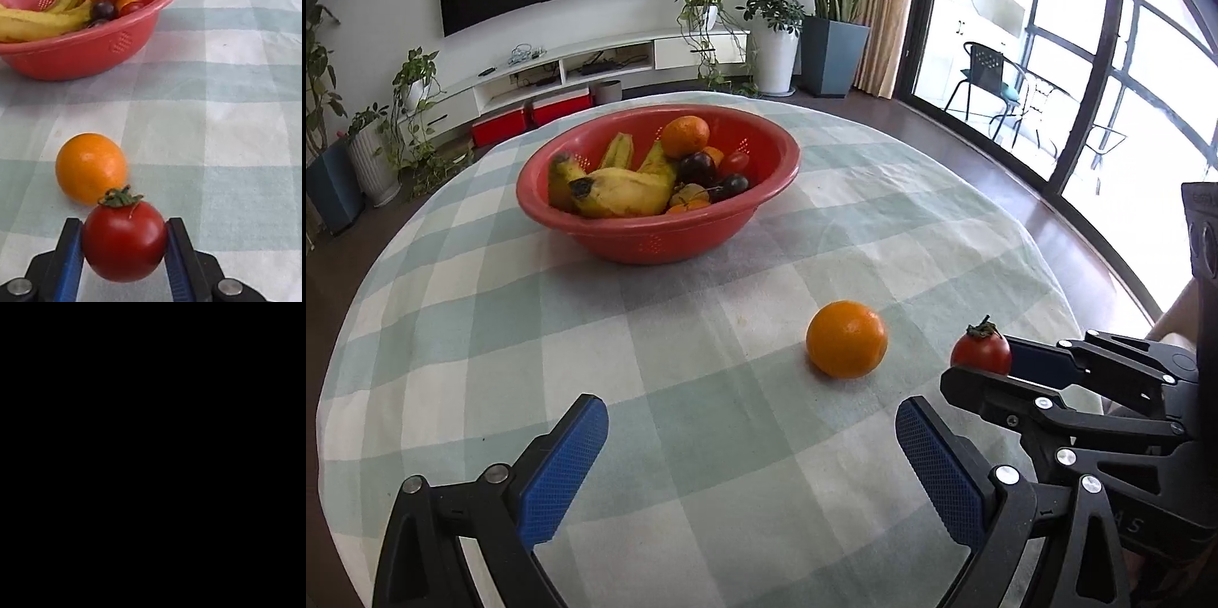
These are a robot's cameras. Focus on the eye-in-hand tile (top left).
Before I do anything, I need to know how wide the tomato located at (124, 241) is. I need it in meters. 0.030
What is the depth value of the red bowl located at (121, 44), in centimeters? 23.2
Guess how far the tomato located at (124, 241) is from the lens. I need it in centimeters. 10.3
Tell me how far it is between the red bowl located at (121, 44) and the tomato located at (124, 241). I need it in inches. 6.6
